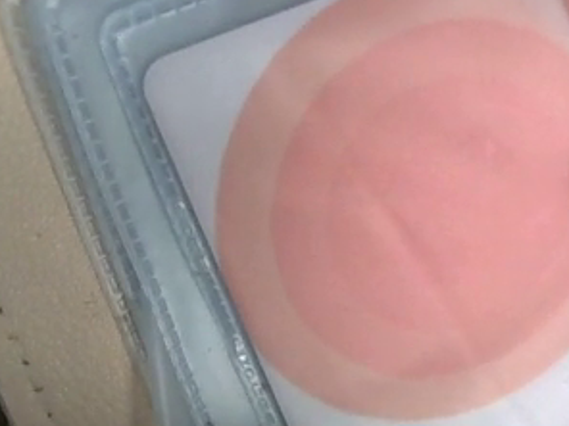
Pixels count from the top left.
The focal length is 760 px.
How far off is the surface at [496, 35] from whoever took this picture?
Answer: 3.6in
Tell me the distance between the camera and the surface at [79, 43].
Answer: 3.0in
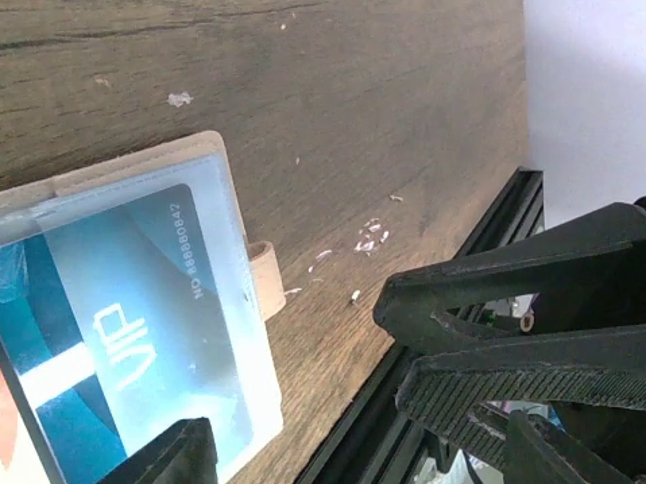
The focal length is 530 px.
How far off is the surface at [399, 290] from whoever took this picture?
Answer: 5.0in
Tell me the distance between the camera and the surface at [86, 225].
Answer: 4.9in
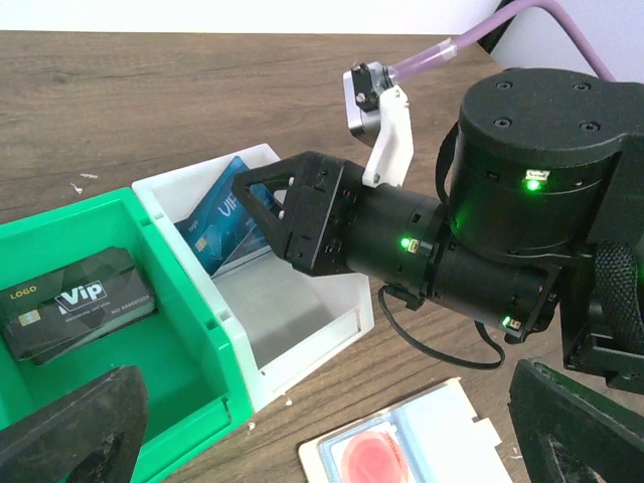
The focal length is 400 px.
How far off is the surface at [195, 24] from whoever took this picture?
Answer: 21.4in
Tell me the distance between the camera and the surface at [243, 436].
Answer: 11.3in
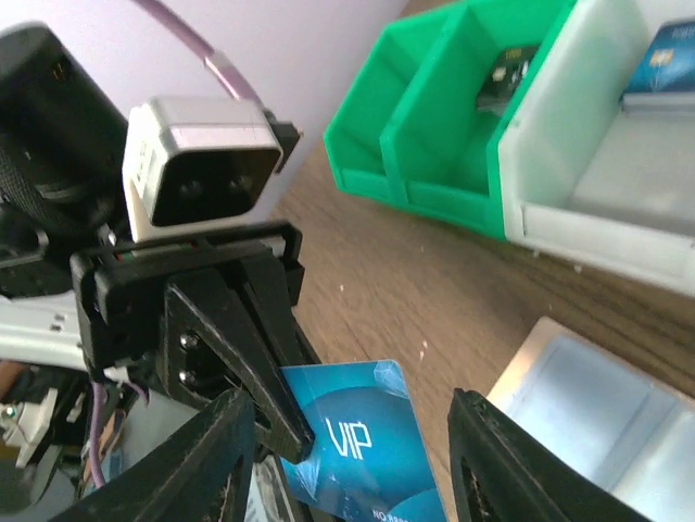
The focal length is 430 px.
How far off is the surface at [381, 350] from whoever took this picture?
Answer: 14.8in
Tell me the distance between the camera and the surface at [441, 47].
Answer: 13.9in
